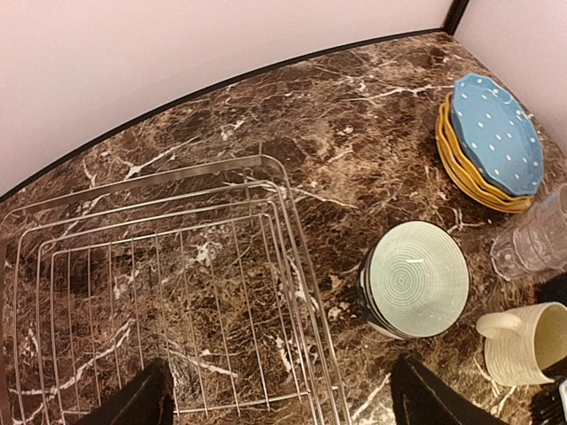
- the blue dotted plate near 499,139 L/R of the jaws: right
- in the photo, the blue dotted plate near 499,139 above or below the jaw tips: above
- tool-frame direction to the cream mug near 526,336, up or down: down
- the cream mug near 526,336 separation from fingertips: 0.299 meters
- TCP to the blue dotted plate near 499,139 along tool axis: 0.299 meters
